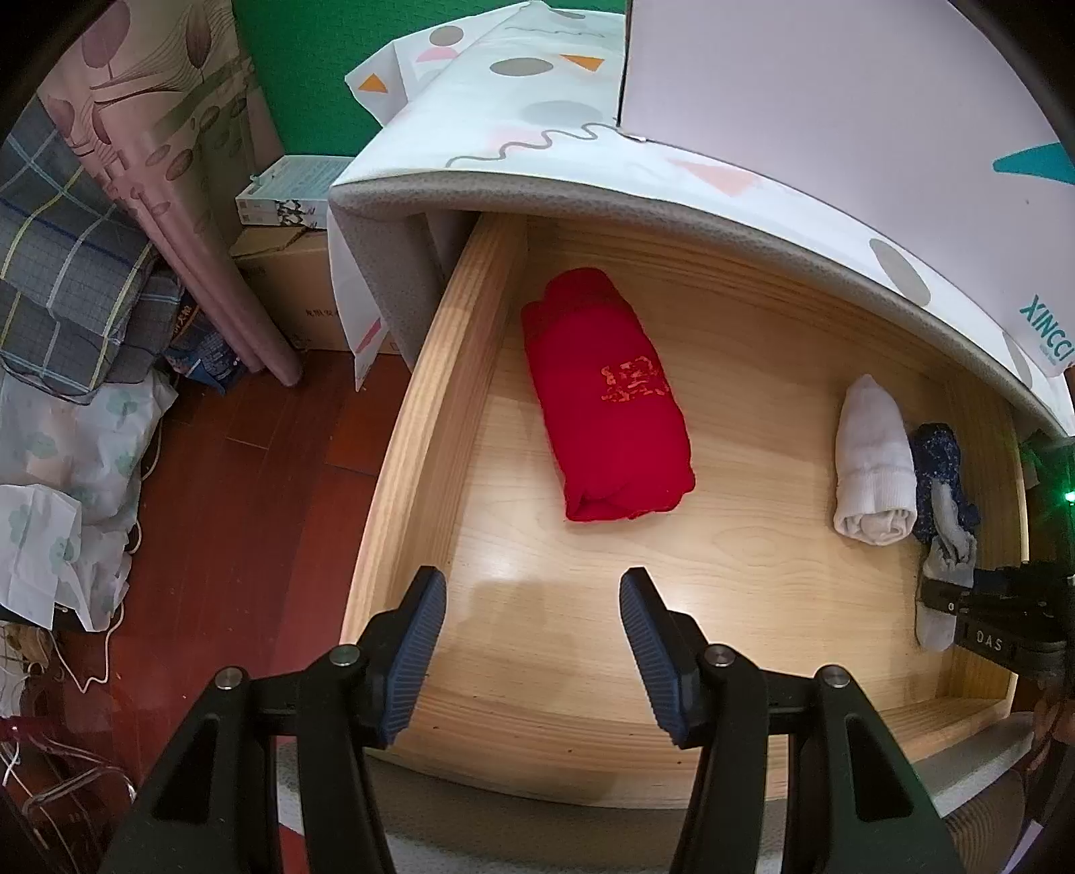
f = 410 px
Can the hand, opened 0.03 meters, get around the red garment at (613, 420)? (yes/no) no
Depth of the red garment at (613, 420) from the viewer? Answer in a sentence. I'd estimate 0.175 meters.
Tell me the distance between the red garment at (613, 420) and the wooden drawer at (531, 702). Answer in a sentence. I'd say 0.141 meters.
